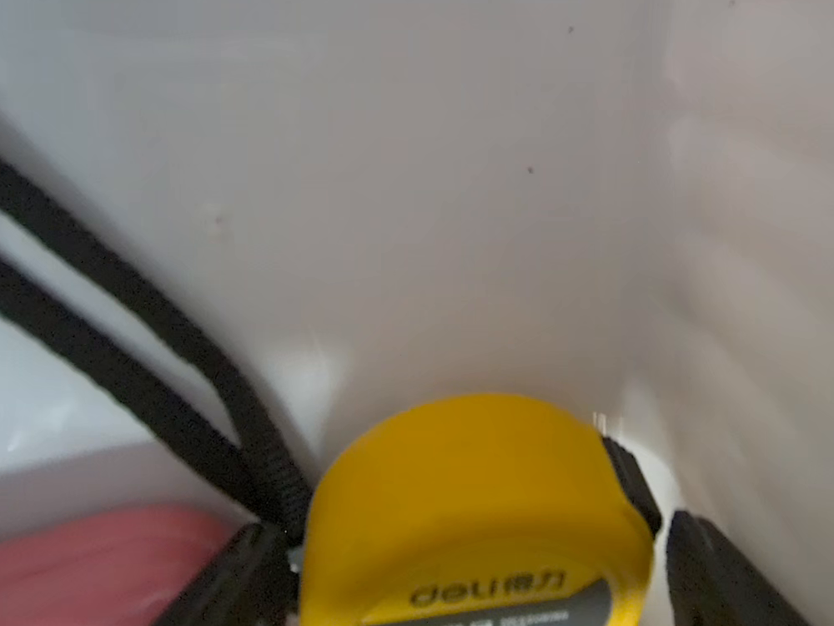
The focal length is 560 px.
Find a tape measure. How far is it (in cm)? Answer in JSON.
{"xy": [484, 517], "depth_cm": 7.7}
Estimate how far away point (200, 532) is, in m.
0.09
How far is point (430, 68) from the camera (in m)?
0.08
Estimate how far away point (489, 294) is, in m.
0.09
